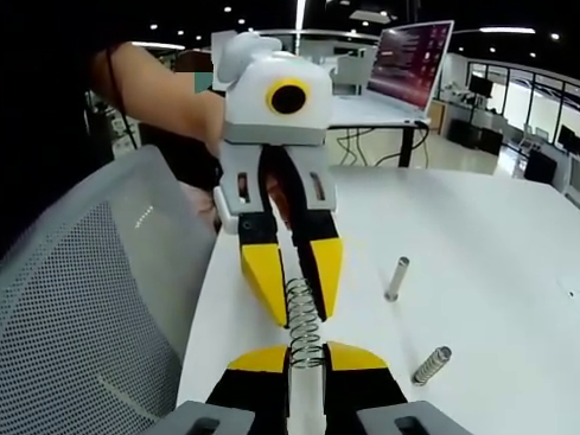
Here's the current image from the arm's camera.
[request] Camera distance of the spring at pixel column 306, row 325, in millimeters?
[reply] 127 millimeters
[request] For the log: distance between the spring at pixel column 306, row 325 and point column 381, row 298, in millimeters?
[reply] 173 millimeters
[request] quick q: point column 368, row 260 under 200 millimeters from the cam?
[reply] no
